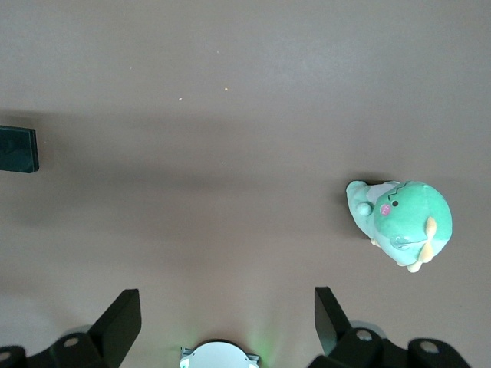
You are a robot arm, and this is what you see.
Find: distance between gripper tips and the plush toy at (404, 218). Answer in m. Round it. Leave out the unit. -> 0.33
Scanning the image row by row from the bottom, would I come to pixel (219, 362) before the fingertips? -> yes
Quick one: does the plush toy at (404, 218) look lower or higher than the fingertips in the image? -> higher
